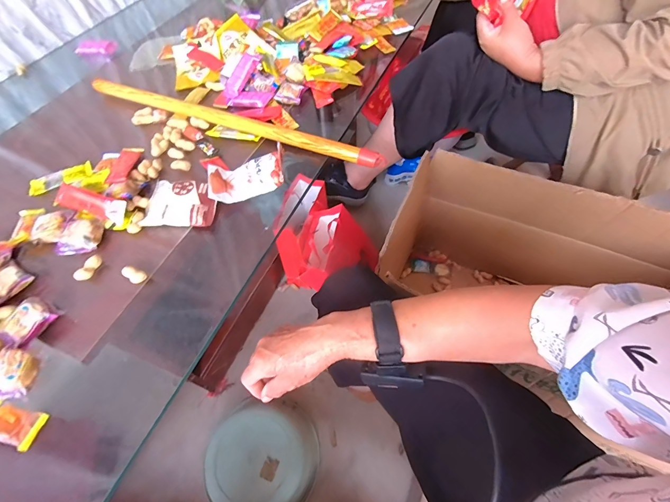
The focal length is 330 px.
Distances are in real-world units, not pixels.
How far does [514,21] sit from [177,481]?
1175 mm

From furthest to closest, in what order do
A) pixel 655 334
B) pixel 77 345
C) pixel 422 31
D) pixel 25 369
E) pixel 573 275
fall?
pixel 422 31 > pixel 573 275 > pixel 77 345 > pixel 25 369 > pixel 655 334

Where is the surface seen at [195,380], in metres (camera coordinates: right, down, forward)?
(-0.312, 0.289, 0.727)

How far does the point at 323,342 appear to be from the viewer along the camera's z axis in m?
0.34

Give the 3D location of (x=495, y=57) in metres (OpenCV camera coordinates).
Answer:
(0.293, -0.354, 0.594)

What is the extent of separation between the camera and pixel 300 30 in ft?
2.37

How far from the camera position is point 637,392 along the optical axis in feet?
0.70

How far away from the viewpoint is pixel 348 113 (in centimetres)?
106.4

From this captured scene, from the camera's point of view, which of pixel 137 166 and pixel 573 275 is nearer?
pixel 137 166

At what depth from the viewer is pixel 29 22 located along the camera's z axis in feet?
2.42

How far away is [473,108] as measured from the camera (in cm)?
66.7

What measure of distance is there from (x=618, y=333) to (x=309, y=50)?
74.2 centimetres

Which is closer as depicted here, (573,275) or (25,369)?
(25,369)

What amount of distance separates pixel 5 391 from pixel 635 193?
3.558 ft

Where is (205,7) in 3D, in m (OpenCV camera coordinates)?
(-0.436, -0.823, 1.096)

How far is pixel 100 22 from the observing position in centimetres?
85.7

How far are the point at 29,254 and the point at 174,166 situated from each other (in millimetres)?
253

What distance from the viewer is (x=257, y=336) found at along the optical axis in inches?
36.77

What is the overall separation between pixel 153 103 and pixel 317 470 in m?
0.84

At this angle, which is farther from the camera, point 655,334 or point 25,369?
point 25,369

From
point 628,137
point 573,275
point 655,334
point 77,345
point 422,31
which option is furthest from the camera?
point 422,31

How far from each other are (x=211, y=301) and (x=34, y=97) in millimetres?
1156

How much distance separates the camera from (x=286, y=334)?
38.0cm
